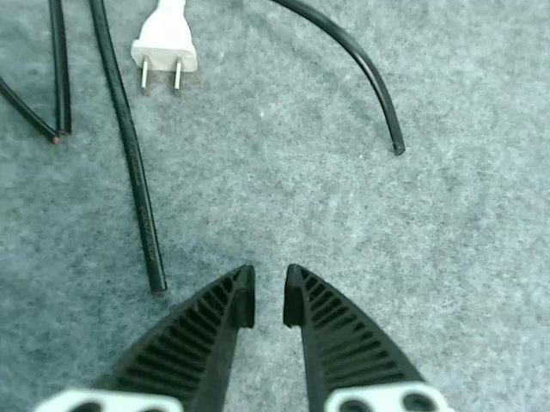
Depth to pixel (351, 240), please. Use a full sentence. The estimated depth of pixel (351, 240) from the camera is 15.2 centimetres.
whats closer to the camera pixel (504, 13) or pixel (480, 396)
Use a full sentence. Between pixel (504, 13) and pixel (480, 396), the one more in the foreground is pixel (480, 396).
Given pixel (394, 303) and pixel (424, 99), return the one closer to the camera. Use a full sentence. Depth-wise, of pixel (394, 303) and pixel (424, 99), the nearer is pixel (394, 303).
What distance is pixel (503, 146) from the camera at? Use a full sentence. The distance from the camera to pixel (503, 146) comes out to 17.5 centimetres.
